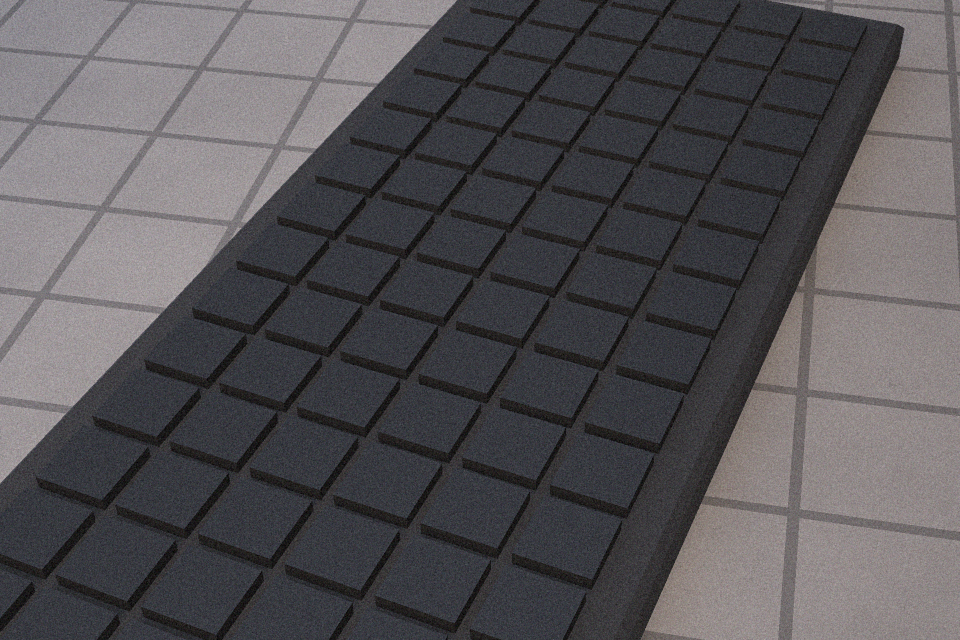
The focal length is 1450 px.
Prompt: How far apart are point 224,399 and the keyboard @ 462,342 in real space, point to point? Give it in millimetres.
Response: 53 mm

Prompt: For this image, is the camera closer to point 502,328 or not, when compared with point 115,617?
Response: nope

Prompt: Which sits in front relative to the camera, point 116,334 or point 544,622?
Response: point 544,622

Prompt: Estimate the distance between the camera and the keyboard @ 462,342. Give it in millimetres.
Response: 318 mm

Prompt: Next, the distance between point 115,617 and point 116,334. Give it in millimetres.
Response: 102 mm

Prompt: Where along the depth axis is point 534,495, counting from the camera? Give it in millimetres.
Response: 287 mm

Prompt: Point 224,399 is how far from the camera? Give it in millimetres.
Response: 305 mm

